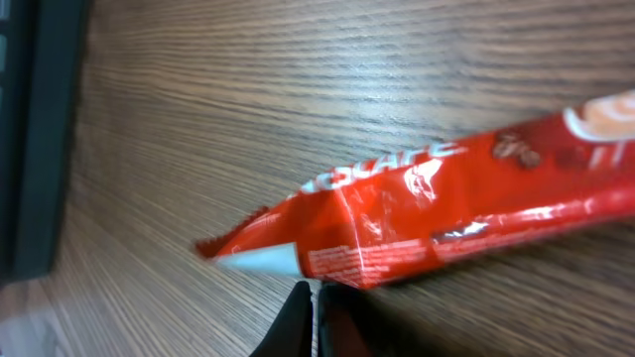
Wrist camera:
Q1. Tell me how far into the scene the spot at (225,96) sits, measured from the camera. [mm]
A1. 135mm

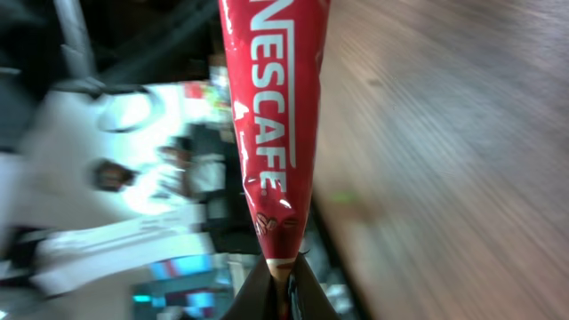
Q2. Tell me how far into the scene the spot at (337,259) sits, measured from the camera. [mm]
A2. 394mm

